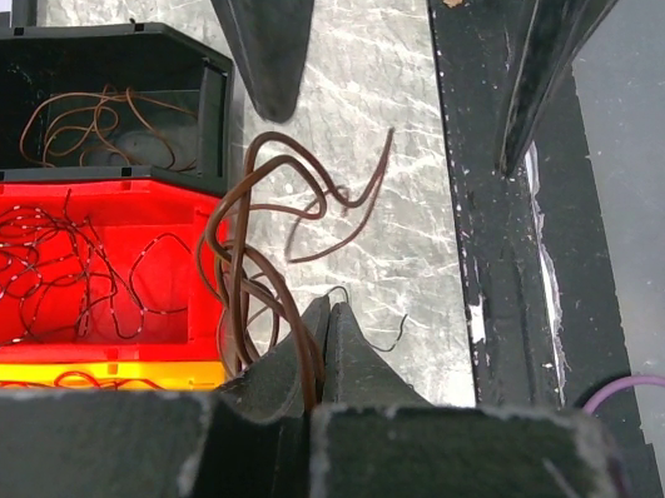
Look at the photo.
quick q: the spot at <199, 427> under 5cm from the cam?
Yes.
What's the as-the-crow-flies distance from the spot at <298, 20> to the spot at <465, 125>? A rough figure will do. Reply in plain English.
The vector from the spot at <298, 20> to the spot at <465, 125> has a length of 31cm.
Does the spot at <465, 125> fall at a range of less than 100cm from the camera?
Yes.
